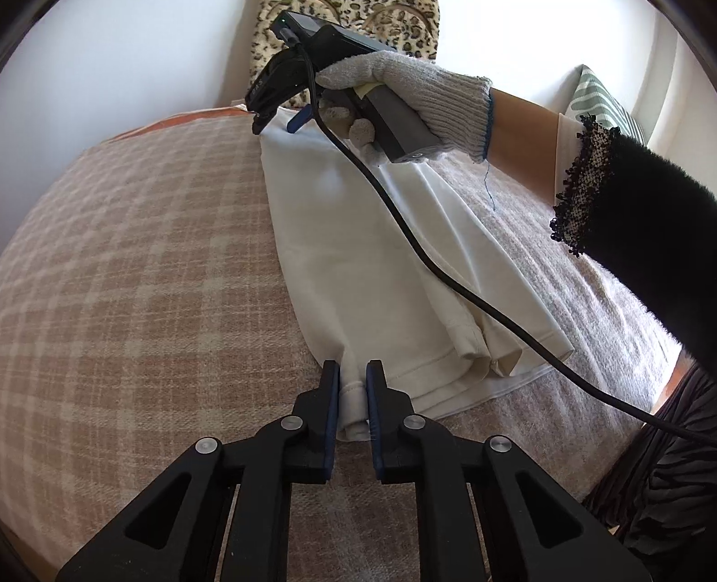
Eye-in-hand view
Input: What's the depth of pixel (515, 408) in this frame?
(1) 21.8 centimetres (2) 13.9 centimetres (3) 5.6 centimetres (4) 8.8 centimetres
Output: 2
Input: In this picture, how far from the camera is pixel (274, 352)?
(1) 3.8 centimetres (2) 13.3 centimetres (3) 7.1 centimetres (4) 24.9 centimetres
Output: 2
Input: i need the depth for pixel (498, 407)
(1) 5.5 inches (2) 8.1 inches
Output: 1
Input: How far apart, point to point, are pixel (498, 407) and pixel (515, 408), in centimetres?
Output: 1.2 centimetres
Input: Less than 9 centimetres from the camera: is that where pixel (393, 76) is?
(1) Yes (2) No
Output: 2
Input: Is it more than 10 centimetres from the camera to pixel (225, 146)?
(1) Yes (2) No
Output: 1
